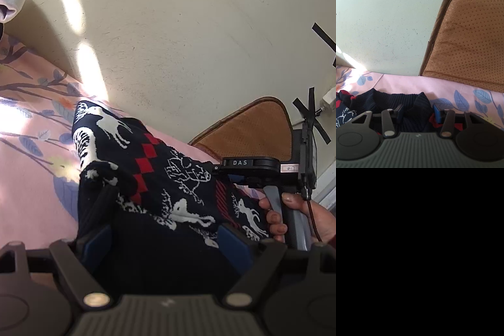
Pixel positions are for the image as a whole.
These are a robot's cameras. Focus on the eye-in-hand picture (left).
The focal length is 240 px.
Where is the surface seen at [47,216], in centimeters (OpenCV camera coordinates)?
(-7.9, 3.2, 14.1)

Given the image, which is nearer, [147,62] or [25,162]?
[25,162]

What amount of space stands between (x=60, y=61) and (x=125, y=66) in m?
0.110

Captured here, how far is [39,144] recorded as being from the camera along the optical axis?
18.9cm

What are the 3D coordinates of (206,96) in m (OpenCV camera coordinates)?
(0.070, -0.133, 0.430)

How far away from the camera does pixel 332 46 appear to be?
0.407 metres

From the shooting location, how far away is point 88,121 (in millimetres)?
228

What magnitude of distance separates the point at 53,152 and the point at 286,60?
17.95 inches

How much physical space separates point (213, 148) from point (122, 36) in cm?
28.0

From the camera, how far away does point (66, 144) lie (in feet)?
0.716

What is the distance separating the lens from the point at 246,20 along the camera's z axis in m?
0.353

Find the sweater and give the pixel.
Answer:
(162, 176)

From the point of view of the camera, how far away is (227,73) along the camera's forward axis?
410 millimetres

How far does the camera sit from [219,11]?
1.102 feet

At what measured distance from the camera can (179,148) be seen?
423 millimetres

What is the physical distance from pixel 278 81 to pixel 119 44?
32.1cm

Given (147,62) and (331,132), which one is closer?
(147,62)

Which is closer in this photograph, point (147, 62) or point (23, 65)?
point (23, 65)
